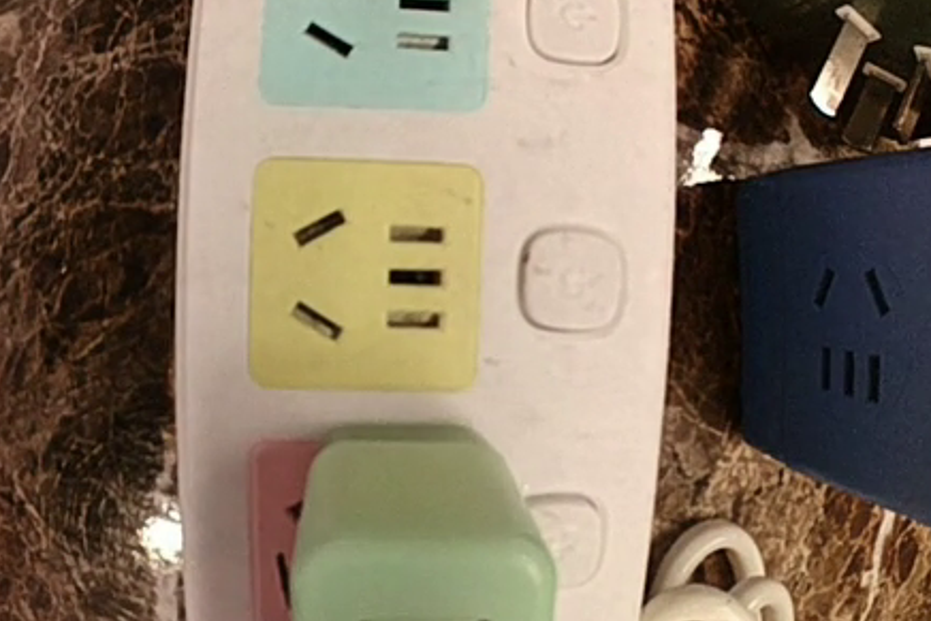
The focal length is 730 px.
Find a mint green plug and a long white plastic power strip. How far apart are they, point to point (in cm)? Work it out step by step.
Mint green plug: pixel (425, 570), depth ≈ 6.3 cm
Long white plastic power strip: pixel (569, 139), depth ≈ 10.9 cm
Offset in the image plane ≈ 5.3 cm
Depth offset = 10.9 - 6.3 = 4.6 cm
Straight-line distance = sqrt(offset in the image plane^2 + depth offset^2) = sqrt(5.3^2 + 4.6^2) = 7.0 cm
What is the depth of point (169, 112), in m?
0.131
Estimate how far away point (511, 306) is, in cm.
10.9
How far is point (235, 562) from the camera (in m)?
0.106
